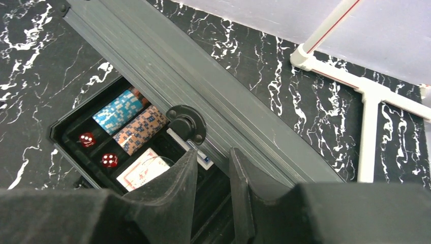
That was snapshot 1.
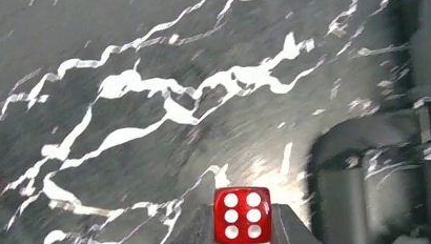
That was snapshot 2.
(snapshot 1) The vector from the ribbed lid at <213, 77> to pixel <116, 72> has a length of 0.305 metres.
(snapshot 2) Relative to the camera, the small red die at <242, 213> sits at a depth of 0.136 metres.
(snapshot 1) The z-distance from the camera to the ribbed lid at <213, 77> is 0.162 metres.
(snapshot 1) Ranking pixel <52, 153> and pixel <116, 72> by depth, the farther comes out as pixel <116, 72>.
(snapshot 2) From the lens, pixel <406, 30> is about 0.248 metres away.
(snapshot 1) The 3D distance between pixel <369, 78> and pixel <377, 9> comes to 0.169 metres.
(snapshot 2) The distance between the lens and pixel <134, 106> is 0.247 metres.
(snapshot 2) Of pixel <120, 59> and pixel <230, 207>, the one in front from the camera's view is pixel <230, 207>.
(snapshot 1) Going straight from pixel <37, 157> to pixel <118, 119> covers 0.138 metres.
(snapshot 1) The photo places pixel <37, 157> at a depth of 0.333 metres.
